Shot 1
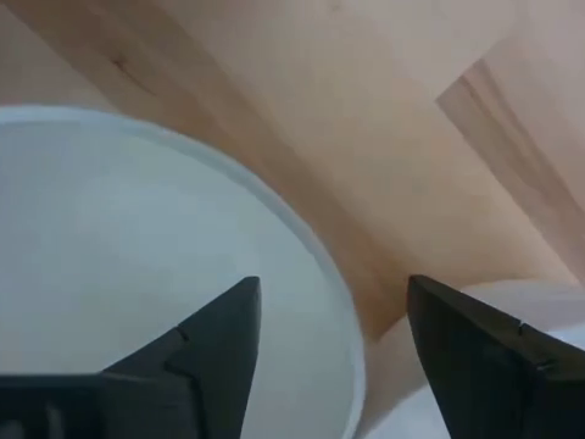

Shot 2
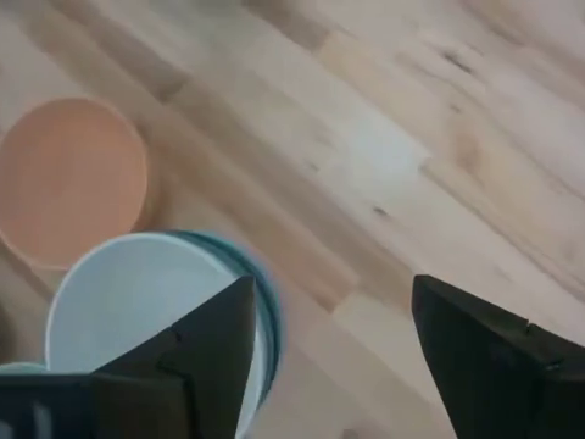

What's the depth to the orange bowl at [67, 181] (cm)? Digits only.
38.9
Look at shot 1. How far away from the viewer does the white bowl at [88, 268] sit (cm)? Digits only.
16.7
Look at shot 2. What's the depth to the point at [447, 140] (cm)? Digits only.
36.5
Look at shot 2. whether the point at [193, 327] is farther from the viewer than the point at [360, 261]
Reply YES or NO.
NO
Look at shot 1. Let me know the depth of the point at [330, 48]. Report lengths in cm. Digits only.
14.4
